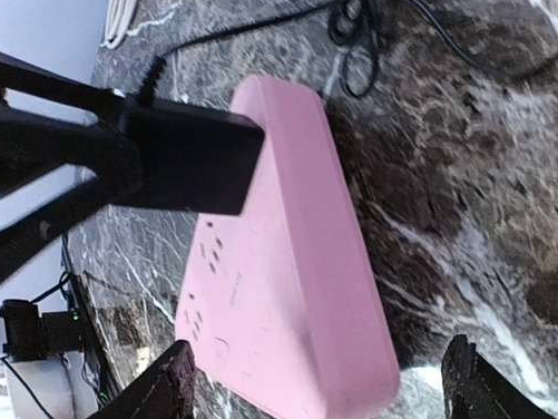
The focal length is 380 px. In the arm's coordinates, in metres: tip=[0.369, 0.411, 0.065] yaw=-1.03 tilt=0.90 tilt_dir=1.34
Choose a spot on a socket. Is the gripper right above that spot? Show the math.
Socket: at (289, 280)
Going straight down, the gripper lands at: (330, 356)
Gap right in the picture ≈ -0.015 m
Gap up in the picture ≈ 0.021 m
Picture right, in the arm's axes = (cos(yaw), sin(yaw)) = (cos(-1.03), sin(-1.03)) = (0.515, -0.857)
Picture up, in the arm's axes = (-sin(yaw), cos(yaw)) = (0.857, 0.515)
Move = gap right * picture right + gap up * picture up = -0.015 * (0.515, -0.857) + 0.021 * (0.857, 0.515) = (0.010, 0.024) m
Target = tip + move = (0.369, 0.411) + (0.010, 0.024) = (0.379, 0.435) m
Distance to move = sqrt(0.010^2 + 0.024^2) = 0.026 m
Lined up (within 0.02 m)? 0.026 >= 0.02, so no
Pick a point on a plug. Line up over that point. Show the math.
Plug: at (188, 162)
Going straight down, the gripper lands at: (330, 356)
Gap right in the picture ≈ -0.047 m
Gap up in the picture ≈ 0.057 m
Picture right, in the arm's axes = (cos(yaw), sin(yaw)) = (cos(-1.03), sin(-1.03)) = (0.515, -0.857)
Picture up, in the arm's axes = (-sin(yaw), cos(yaw)) = (0.857, 0.515)
Move = gap right * picture right + gap up * picture up = -0.047 * (0.515, -0.857) + 0.057 * (0.857, 0.515) = (0.025, 0.070) m
Target = tip + move = (0.369, 0.411) + (0.025, 0.070) = (0.394, 0.481) m
Distance to move = sqrt(0.025^2 + 0.070^2) = 0.074 m
Already lined up (within 0.02 m)? 0.074 >= 0.02, so no
